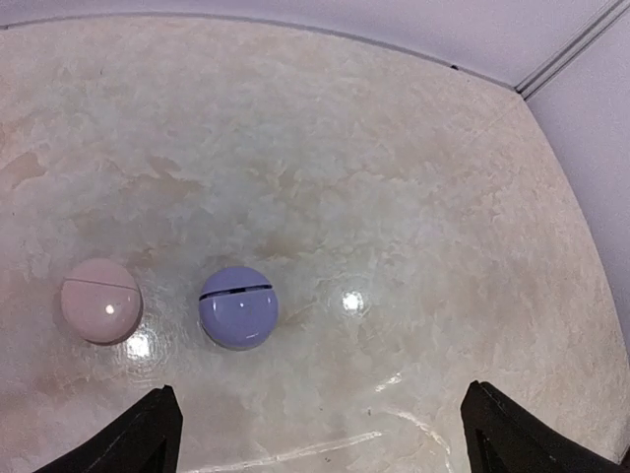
Q: need distance the spot at pixel [248, 40] to the spot at pixel [395, 164]
In cm, please.
A: 20.4
Q: Report the depth value at the lilac case at [237, 306]. In cm, please.
A: 19.6
Q: Camera-to-spot at pixel [242, 442] range, in cm?
A: 18.5
